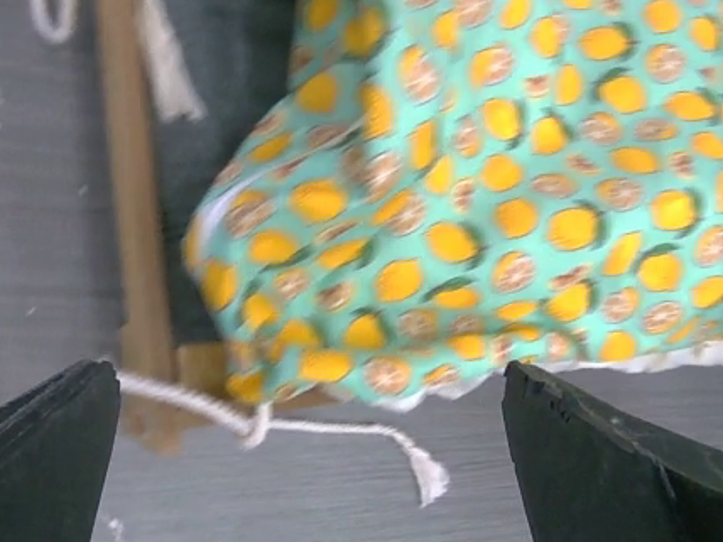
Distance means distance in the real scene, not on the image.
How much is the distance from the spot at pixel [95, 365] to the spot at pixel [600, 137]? 27.3 cm
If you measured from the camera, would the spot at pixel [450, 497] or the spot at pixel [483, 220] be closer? the spot at pixel [483, 220]
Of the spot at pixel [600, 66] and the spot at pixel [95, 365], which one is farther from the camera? the spot at pixel [600, 66]
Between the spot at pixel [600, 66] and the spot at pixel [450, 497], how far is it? 27.7 cm
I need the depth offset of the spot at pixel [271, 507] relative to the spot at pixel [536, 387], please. 25.8 cm
